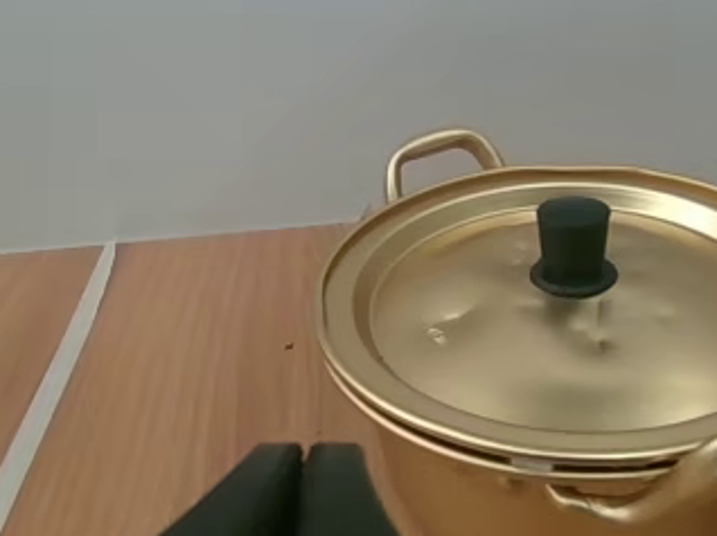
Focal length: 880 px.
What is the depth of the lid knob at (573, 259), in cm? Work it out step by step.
Actual span ≈ 3.2 cm
Edges: (573, 197), (573, 298)
Apparent span = 298 − 197 = 101 px
Depth = focal length × actual span / apparent span = 880 × 3.2 / 101 = 27.9 cm
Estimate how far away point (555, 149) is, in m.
0.48
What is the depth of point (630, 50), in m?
0.46
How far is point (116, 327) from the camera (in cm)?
42.5
